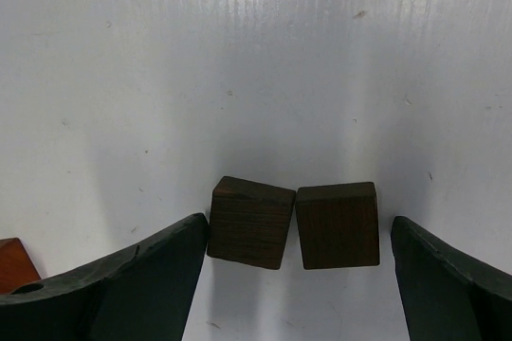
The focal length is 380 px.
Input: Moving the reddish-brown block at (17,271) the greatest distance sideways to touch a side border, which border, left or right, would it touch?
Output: Right
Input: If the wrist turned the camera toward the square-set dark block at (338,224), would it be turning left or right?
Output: Right
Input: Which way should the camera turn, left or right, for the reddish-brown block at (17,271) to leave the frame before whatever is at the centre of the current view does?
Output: Right
